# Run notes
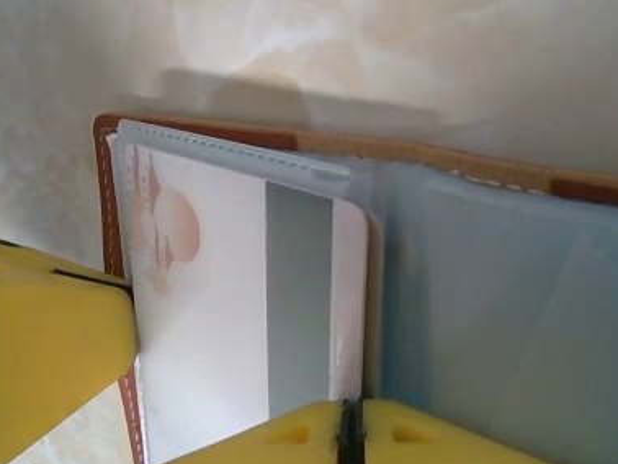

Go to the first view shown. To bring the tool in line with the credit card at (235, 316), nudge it left.
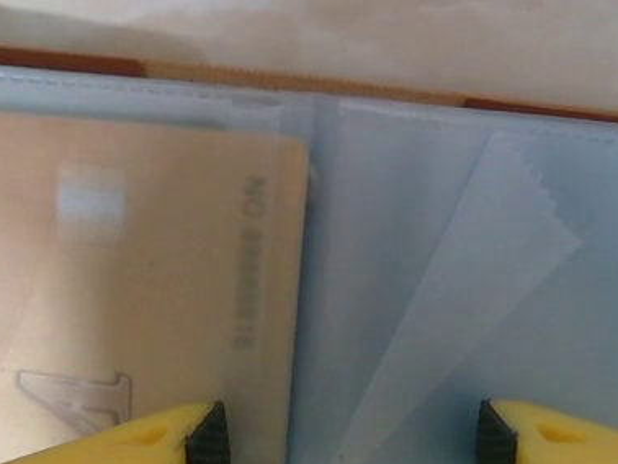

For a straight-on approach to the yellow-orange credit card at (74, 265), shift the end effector 4 cm to the left and 3 cm up.
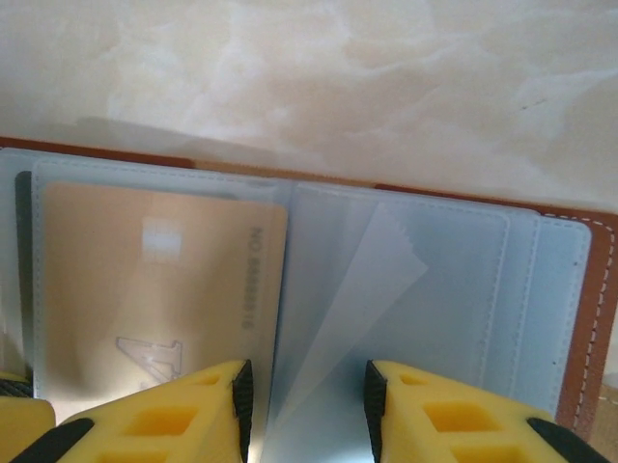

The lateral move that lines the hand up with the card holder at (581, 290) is 6 cm to the right.
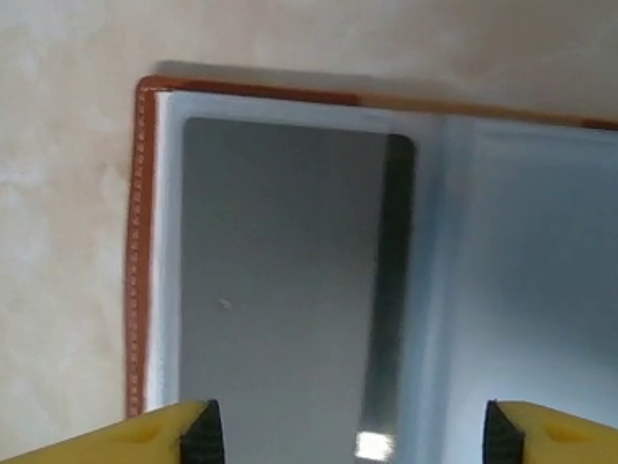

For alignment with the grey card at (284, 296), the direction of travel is left.
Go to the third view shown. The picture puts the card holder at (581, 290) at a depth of 8 cm.
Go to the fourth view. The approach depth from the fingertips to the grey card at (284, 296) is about 4 cm.
